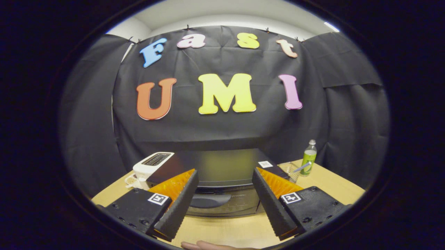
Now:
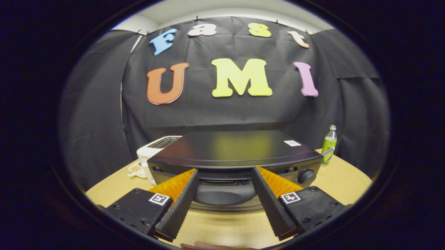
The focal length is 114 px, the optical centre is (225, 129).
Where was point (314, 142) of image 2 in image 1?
[297, 153]
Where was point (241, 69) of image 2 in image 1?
[226, 85]
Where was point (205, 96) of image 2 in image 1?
[192, 113]
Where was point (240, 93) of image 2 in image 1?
[225, 110]
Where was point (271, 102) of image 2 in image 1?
[255, 117]
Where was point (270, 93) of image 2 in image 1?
[254, 109]
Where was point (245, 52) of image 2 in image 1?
[231, 66]
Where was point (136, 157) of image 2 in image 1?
[130, 170]
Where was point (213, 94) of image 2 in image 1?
[199, 111]
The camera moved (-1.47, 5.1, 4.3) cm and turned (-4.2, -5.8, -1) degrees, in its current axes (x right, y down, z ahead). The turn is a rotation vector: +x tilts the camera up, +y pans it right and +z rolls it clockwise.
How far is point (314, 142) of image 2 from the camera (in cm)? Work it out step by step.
Same point in image 1: (297, 153)
Lens distortion: too large to triangulate
Depth by eye ≈ 59.3 cm
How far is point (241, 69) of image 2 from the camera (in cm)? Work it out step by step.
Same point in image 1: (226, 85)
Lens distortion: too large to triangulate
Depth by eye ≈ 58.8 cm
